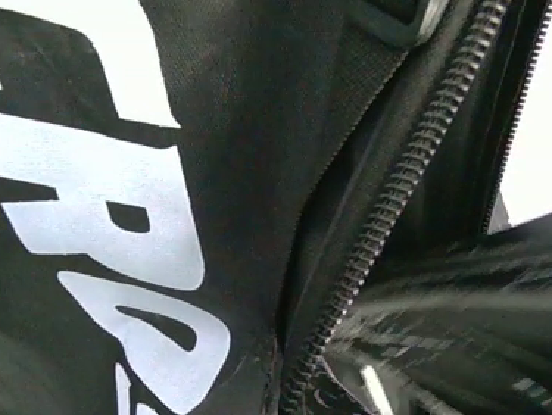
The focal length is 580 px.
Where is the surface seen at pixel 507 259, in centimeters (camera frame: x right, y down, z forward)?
(5.5, 1.3, 13.5)

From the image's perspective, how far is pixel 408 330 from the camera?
0.146m

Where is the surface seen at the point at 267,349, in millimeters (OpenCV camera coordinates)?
(-2, 30, 120)

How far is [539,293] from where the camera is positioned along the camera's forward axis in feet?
0.407

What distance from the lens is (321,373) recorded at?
0.106 meters

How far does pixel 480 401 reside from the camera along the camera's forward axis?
0.475ft

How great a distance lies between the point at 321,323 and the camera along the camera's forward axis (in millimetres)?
105

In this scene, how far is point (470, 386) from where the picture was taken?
146mm

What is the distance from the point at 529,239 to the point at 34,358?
0.677ft

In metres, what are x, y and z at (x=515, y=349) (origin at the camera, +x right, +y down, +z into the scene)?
(0.059, 0.035, 0.135)

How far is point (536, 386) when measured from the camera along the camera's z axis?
0.135 m

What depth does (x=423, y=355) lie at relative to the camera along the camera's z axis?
149mm

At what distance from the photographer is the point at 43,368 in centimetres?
24.5
